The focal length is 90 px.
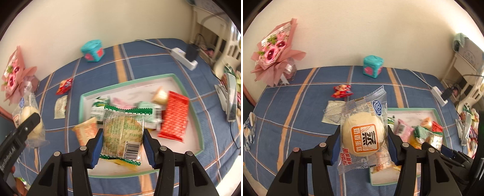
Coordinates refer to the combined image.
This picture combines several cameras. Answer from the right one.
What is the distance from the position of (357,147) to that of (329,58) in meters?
0.498

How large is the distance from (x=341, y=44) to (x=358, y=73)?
0.181 metres

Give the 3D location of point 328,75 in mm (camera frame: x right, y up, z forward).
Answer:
(-170, 138, 423)

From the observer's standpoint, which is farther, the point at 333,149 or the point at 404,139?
the point at 404,139

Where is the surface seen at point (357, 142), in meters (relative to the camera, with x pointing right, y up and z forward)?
(-0.006, -0.038, 0.085)

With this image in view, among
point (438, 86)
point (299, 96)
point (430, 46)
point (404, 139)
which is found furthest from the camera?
point (438, 86)

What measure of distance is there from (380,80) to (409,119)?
0.220m

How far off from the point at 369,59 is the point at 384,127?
0.351 meters

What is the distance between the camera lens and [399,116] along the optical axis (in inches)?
12.15

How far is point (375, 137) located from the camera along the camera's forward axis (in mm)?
87

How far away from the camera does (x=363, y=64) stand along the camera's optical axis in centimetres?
39.7

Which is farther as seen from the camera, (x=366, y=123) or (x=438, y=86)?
(x=438, y=86)

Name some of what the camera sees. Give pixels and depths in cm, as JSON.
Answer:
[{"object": "wrapped bun", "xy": [363, 134], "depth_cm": 8.6}]

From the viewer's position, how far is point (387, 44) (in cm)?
39.5

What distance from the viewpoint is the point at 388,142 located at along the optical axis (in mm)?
91

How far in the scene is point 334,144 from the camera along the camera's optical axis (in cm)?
7.7

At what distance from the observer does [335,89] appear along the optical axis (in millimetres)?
348

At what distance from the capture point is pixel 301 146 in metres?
0.223
